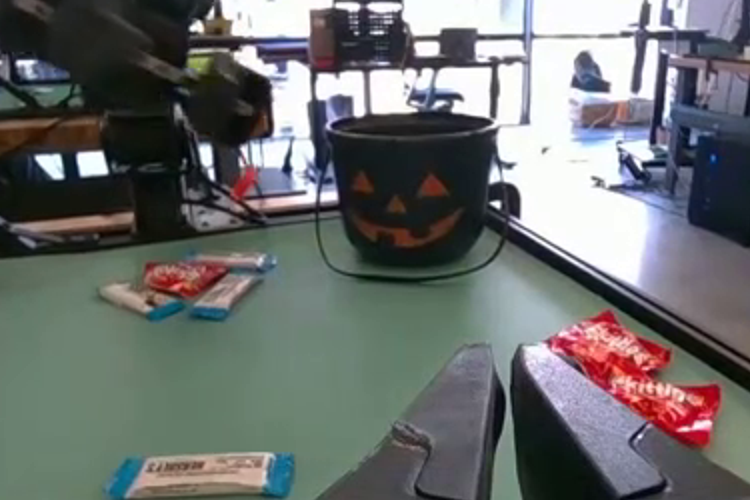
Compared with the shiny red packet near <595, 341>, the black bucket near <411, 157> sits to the left in the photo.
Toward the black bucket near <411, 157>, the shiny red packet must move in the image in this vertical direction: up.
